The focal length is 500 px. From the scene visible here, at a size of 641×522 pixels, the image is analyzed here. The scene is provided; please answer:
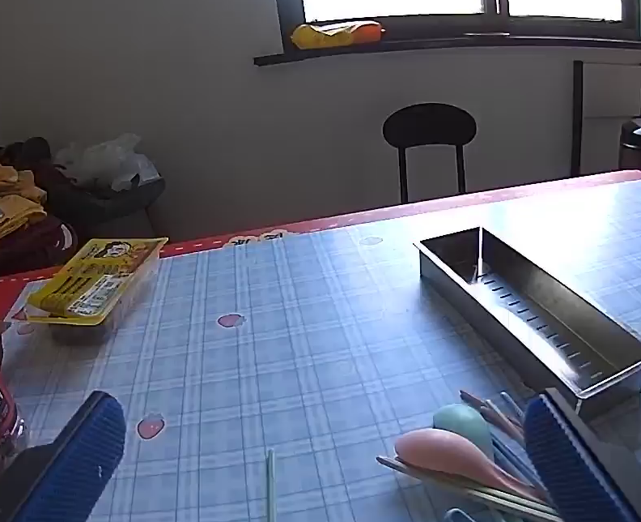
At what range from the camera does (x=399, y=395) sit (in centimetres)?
39.1

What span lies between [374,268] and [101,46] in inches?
42.00

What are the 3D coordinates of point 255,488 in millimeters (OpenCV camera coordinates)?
(-46, 158, 321)

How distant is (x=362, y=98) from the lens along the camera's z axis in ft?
4.498

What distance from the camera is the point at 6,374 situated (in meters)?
0.456

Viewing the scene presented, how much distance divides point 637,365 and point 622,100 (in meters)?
1.611

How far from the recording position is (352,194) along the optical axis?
4.855 ft

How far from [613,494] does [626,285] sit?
50.3 centimetres

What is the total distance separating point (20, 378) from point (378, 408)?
1.207 feet

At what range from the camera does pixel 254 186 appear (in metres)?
1.416

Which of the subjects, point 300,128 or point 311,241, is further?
point 300,128

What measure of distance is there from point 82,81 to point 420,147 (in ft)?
3.240

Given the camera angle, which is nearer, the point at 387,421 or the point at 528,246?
the point at 387,421

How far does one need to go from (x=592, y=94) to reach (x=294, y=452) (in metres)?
1.654

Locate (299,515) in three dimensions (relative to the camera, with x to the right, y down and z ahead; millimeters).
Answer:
(-14, 167, 297)

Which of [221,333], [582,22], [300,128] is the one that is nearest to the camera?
[221,333]

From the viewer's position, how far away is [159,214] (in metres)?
1.394

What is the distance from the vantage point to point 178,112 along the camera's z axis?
1295 millimetres

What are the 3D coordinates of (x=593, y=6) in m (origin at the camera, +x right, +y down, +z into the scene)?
(1.026, -0.955, 1.495)

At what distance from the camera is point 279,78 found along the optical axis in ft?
4.296

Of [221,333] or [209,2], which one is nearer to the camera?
[221,333]

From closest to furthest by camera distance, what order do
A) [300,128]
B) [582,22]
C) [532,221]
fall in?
[532,221] → [300,128] → [582,22]

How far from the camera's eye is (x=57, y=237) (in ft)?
2.826
